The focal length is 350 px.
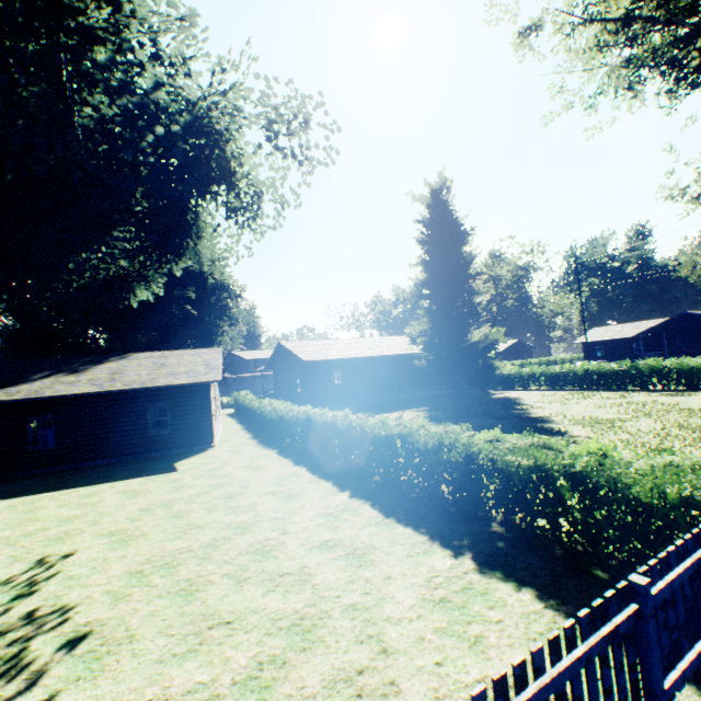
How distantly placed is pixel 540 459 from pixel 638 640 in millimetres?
3032

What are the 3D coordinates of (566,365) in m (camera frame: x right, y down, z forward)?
(19.25, 1.32, 31.19)

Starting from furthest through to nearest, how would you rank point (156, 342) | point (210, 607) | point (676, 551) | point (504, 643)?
1. point (156, 342)
2. point (210, 607)
3. point (504, 643)
4. point (676, 551)

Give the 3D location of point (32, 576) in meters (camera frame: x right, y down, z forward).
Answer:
(-6.27, 4.45, 6.90)

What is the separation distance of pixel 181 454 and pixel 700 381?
31.8 metres

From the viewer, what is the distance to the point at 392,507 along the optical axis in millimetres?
8602

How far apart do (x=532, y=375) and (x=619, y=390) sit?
752 cm

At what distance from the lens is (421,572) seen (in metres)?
5.83

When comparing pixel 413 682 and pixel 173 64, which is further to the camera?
pixel 173 64

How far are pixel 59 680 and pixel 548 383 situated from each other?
114ft

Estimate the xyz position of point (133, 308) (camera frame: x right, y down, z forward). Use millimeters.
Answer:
(-19889, -3858, 32062)

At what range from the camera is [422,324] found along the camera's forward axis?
3306 centimetres

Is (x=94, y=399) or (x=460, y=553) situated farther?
(x=94, y=399)

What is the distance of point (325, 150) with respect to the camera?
51.9 ft

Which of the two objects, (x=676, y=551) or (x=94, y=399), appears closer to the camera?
(x=676, y=551)

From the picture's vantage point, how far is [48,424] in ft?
72.3

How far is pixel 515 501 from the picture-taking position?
248 inches

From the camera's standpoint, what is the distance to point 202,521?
8.84 m

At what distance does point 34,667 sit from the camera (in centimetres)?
455

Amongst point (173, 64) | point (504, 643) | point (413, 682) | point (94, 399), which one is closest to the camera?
point (413, 682)

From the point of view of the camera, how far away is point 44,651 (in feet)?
15.8

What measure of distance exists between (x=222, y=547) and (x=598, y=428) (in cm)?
1500

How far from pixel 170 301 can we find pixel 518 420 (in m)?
27.8
